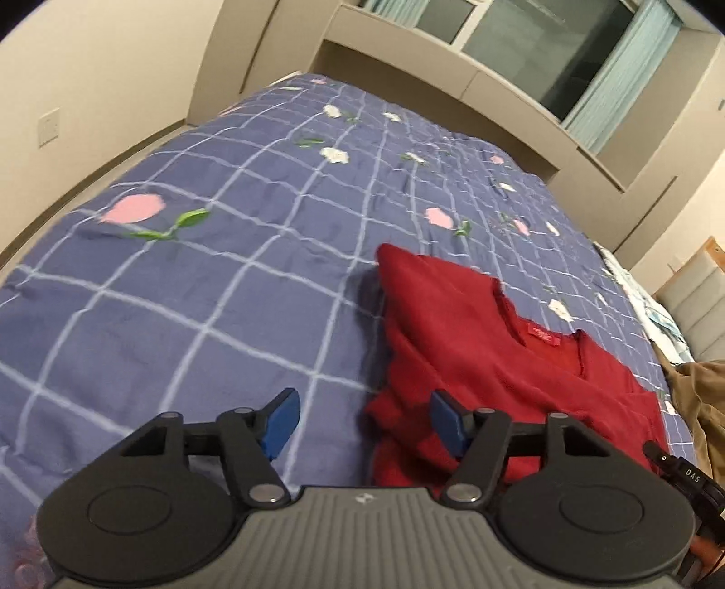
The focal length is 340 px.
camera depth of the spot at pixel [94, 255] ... 16.0 cm.
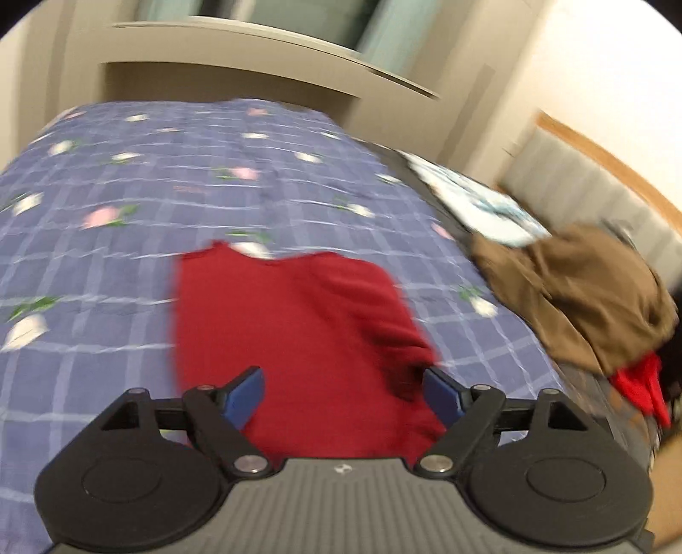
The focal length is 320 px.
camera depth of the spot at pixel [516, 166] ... 144.6 cm.
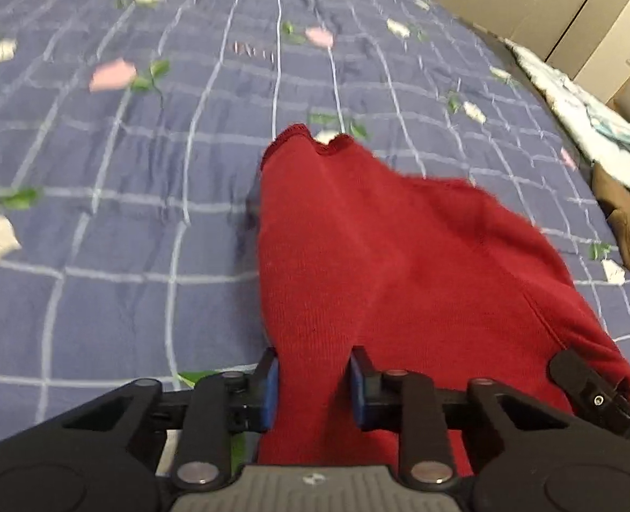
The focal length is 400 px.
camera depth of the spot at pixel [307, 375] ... 14.4 cm.
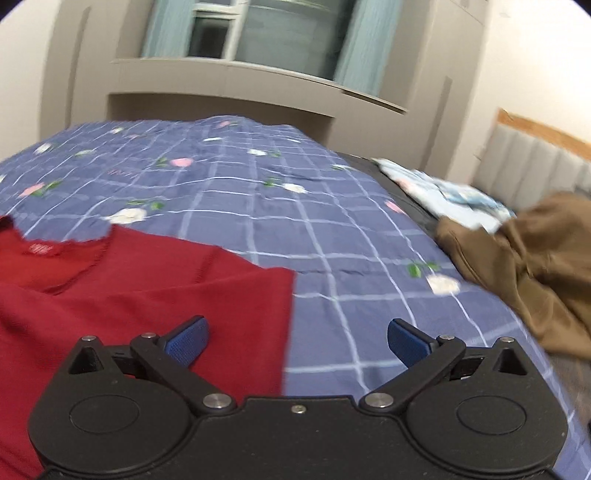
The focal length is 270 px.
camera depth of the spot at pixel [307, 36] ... 175.3 cm.
